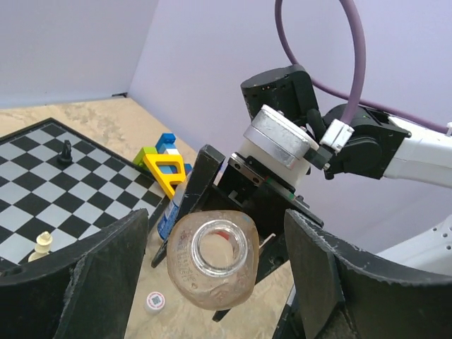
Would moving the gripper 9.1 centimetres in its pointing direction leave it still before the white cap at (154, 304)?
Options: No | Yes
No
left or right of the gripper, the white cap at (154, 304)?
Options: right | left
left
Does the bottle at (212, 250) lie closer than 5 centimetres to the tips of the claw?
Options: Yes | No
Yes
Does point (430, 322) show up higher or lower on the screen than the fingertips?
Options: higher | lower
lower
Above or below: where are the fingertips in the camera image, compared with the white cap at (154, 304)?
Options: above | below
above
